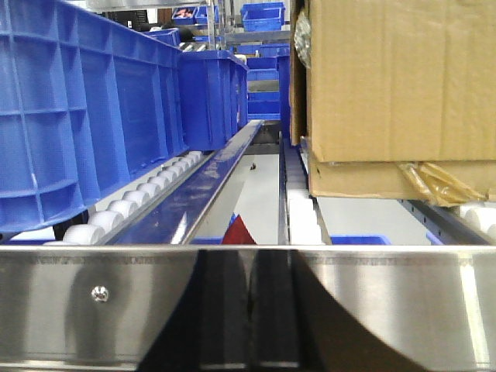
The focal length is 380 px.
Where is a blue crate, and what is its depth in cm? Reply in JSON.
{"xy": [212, 75], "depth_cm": 66.3}
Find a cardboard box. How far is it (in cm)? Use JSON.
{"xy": [401, 77], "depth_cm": 31.8}
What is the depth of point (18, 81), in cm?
25.4
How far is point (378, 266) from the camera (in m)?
0.207
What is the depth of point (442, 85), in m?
0.314
